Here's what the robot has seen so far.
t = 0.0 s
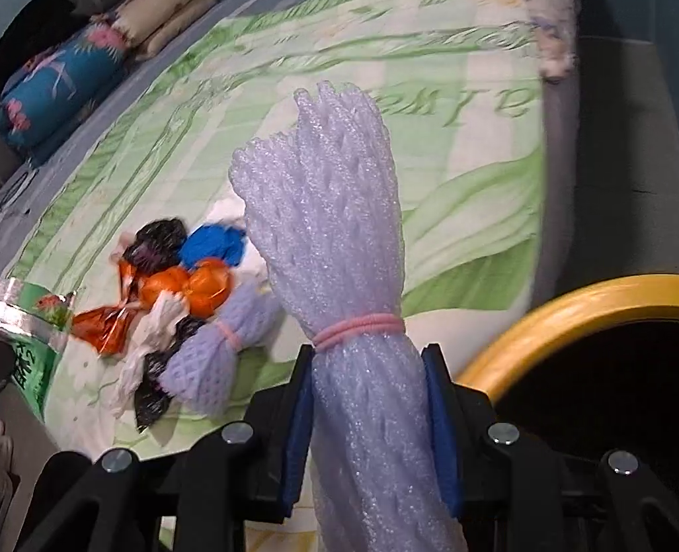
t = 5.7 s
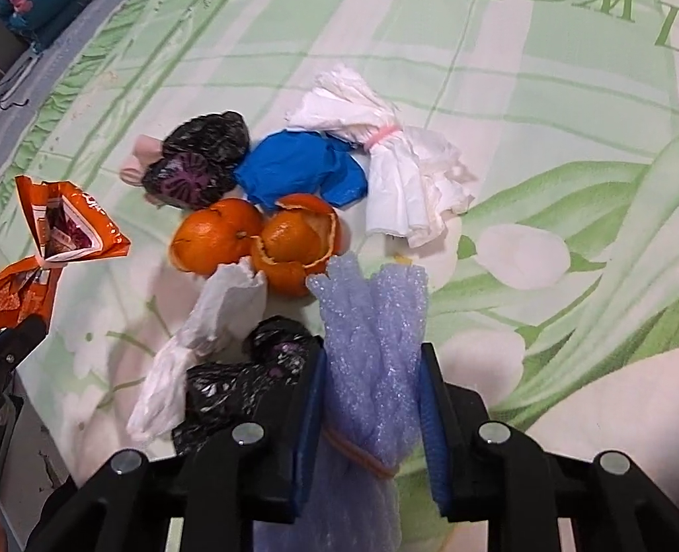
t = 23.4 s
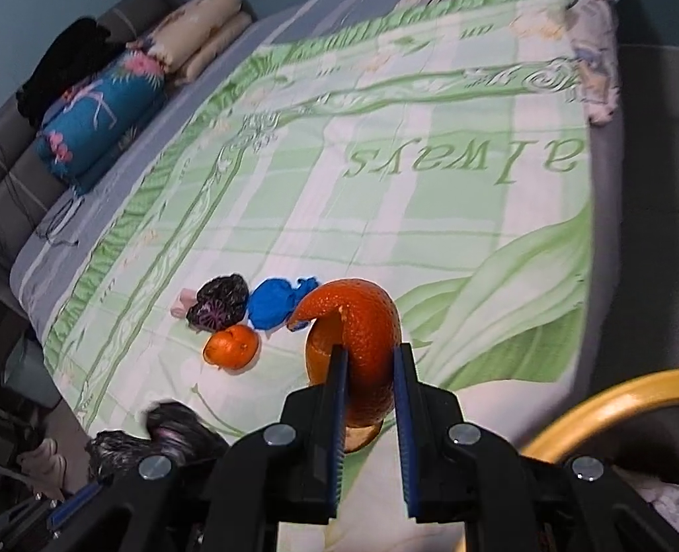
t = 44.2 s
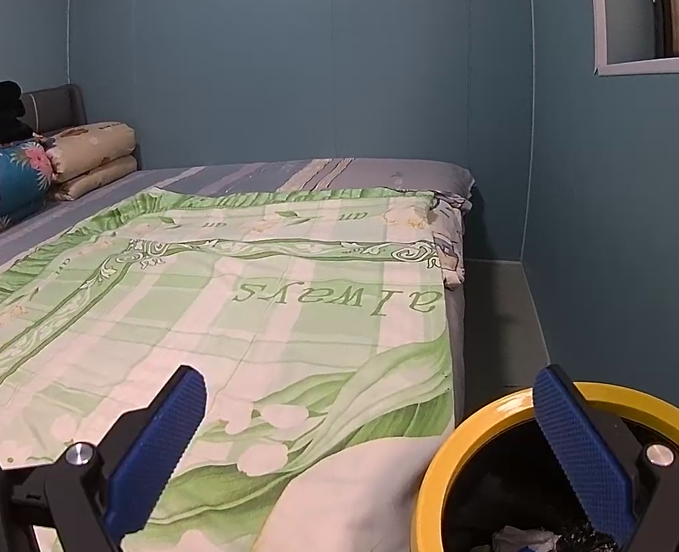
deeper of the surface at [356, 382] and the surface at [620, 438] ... The surface at [356, 382].
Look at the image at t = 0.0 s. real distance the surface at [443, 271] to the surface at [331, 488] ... 10 in.
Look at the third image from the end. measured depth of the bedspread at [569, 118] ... 9 in.
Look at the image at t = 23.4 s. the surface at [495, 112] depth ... 19 in.
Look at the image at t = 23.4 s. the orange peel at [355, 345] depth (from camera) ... 5 in.
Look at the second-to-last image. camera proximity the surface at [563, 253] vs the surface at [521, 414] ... The surface at [521, 414].
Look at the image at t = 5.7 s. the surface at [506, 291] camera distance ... 8 in.
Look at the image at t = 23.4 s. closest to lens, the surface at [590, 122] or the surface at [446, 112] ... The surface at [590, 122].
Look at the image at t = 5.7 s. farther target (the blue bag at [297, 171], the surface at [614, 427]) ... The blue bag at [297, 171].
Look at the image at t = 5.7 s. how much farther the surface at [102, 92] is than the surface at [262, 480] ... 18 in.
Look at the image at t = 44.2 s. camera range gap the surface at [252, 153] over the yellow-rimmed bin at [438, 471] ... 66 in.
